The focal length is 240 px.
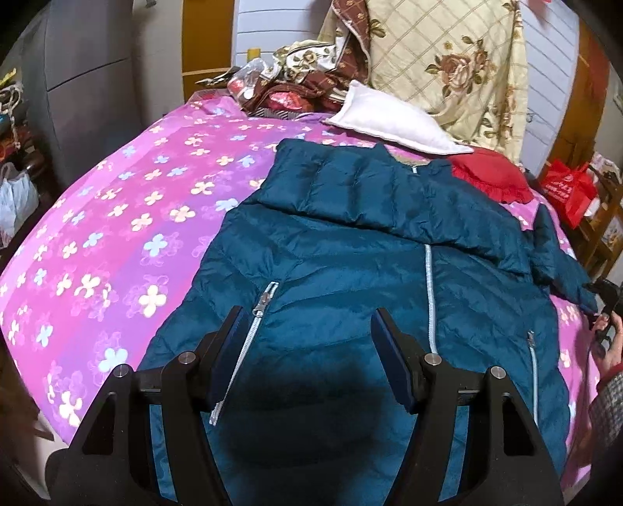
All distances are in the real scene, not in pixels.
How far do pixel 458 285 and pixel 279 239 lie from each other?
8.63 inches

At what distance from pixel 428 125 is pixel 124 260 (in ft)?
2.693

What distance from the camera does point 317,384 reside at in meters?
0.169

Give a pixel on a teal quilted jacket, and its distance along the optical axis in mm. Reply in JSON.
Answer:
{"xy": [350, 256], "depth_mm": 265}

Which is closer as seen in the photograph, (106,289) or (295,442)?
(295,442)

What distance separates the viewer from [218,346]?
0.082m

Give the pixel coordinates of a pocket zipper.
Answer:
[249, 334]

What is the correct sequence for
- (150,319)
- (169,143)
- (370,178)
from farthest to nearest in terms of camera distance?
(169,143)
(370,178)
(150,319)

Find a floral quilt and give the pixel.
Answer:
[447, 62]

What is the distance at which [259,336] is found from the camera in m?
0.198

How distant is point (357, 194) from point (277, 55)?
82.8cm

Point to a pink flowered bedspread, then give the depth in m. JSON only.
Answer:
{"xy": [116, 233], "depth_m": 0.291}

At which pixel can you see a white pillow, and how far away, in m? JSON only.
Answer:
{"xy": [393, 116], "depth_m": 0.605}

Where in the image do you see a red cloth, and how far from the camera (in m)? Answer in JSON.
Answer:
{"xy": [490, 175], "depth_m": 0.501}

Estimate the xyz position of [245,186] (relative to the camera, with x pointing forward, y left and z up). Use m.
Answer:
(0.389, 0.107, 0.116)

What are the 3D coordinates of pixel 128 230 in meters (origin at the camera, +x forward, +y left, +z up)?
(0.298, 0.284, 0.039)

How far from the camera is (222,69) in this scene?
0.901 meters

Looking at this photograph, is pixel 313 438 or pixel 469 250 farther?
pixel 469 250

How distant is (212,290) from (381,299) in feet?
0.543

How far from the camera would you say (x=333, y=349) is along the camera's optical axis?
0.192 m

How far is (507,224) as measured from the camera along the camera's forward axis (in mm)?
322

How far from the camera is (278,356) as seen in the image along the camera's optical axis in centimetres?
18.5

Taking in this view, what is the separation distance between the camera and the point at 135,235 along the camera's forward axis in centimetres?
29.3
